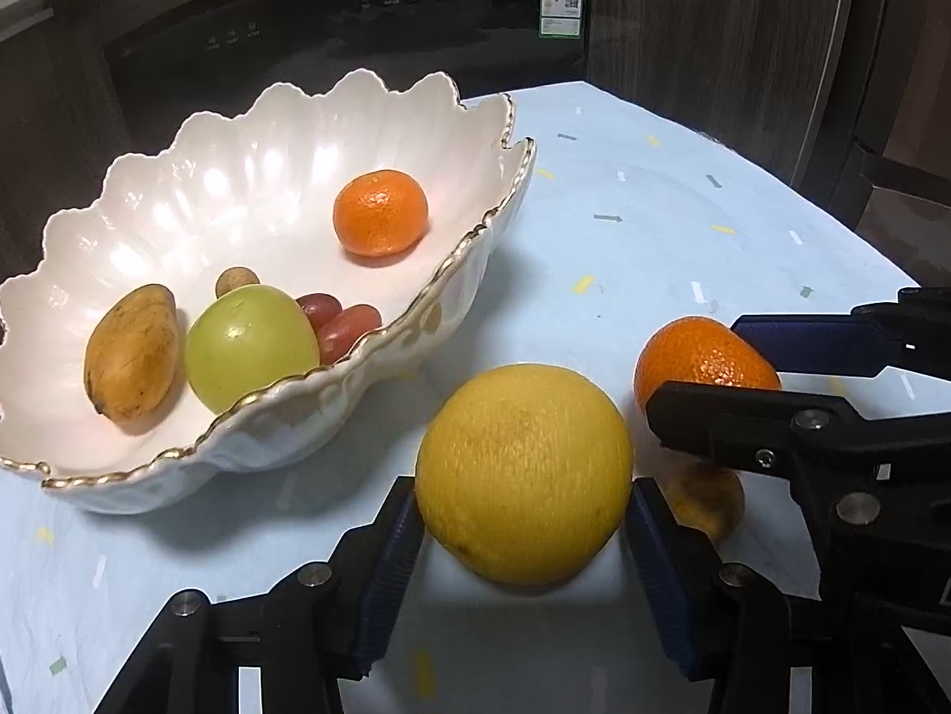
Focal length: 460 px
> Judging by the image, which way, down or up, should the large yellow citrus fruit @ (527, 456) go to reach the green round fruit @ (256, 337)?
Up
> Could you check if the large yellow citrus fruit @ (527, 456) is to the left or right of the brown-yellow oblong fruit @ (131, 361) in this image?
Right
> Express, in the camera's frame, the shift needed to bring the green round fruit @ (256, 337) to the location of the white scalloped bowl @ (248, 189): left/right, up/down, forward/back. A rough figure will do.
9 centimetres to the left, 10 centimetres up, 12 centimetres forward
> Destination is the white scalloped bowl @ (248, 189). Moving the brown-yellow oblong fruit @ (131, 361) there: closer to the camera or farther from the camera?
Farther
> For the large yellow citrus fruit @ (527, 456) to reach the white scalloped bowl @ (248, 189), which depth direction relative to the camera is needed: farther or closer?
Farther
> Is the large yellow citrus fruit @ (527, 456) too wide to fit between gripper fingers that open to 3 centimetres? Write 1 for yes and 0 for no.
1
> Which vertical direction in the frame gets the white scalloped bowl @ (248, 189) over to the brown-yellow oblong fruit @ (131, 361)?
Down
